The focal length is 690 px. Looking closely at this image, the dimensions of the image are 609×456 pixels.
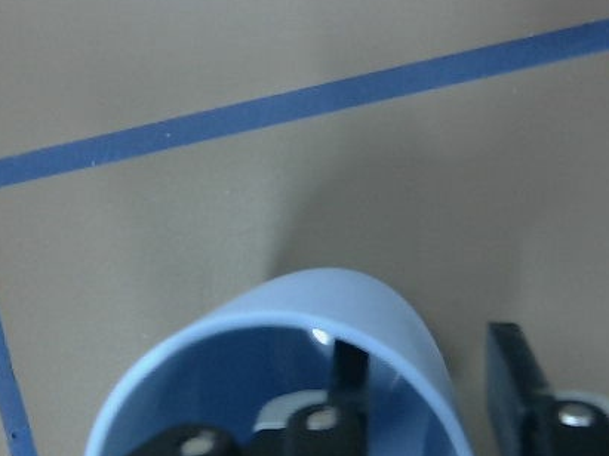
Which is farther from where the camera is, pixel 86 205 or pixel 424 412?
pixel 86 205

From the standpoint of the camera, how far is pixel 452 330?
9.14 inches

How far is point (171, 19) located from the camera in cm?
23.6

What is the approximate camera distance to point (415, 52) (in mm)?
222

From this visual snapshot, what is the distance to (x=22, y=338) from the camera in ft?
0.859

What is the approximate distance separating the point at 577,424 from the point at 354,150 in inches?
5.27

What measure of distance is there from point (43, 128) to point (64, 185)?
0.021m

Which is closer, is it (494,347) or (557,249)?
(494,347)

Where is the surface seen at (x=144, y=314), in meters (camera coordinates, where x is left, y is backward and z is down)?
(0.055, -0.252, 0.030)

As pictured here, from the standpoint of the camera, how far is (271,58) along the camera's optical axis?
23.1 cm

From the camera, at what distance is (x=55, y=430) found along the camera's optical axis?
26.4cm

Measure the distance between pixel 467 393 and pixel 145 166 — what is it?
13.4 cm

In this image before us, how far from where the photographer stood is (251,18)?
0.231 metres

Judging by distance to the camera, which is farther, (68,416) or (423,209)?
(68,416)

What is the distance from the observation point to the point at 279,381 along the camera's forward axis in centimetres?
23.8

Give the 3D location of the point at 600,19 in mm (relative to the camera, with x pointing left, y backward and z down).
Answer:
(-94, -210, -66)

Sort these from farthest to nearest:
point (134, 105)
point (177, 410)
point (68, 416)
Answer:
point (68, 416) > point (134, 105) > point (177, 410)

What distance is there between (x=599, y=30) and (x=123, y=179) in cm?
16.6

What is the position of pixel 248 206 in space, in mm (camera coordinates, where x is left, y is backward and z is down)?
(19, -239, -7)

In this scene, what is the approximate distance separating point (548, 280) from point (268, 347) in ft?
0.314

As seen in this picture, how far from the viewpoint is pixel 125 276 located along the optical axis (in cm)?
25.1

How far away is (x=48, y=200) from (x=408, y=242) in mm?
126

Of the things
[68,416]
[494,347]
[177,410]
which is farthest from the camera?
[68,416]
